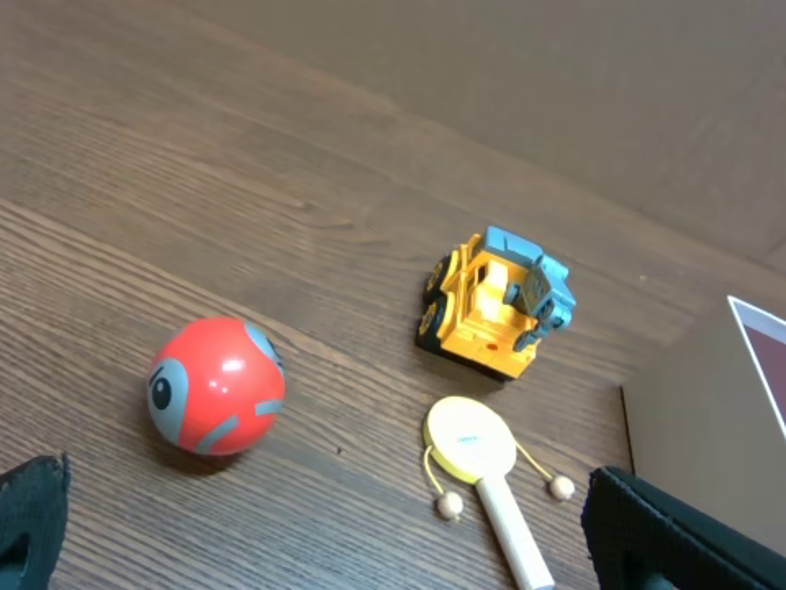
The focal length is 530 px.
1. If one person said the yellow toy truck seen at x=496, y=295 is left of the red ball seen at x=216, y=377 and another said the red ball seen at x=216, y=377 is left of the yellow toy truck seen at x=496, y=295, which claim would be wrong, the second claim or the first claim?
the first claim
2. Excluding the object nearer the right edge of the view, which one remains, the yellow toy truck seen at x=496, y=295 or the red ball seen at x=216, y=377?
the red ball
